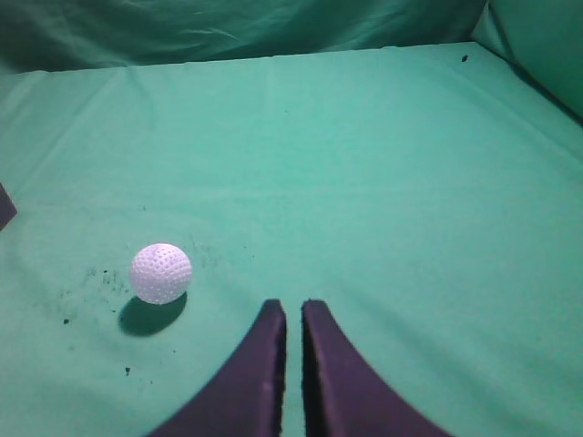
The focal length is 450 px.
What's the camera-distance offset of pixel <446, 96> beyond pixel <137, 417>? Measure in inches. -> 10.2 in
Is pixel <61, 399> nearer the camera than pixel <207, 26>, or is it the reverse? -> pixel <61, 399>
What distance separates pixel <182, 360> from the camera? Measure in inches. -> 10.3 in
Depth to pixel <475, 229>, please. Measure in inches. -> 13.2 in
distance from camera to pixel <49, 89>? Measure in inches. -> 22.7 in
